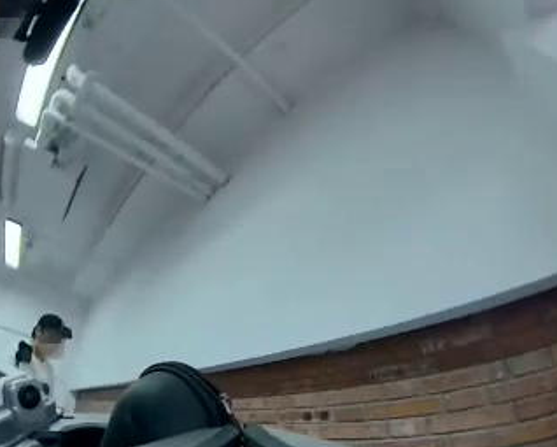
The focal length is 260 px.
the spot at pixel (256, 307) observed depth (m) = 1.20
greater camera distance (the spot at pixel (300, 298), the spot at pixel (253, 97)) = spot at pixel (253, 97)
est. distance the spot at pixel (296, 62) to the spot at pixel (256, 307) (m) = 1.69
dist the spot at pixel (261, 177) to the spot at pixel (253, 97) (m) = 0.70
the spot at pixel (447, 363) to the spot at pixel (300, 298) straight line (m) = 0.59
the spot at pixel (447, 363) camera range (m) = 0.65
nearer item, the spot at pixel (261, 177) vs the spot at pixel (65, 204) = spot at pixel (261, 177)
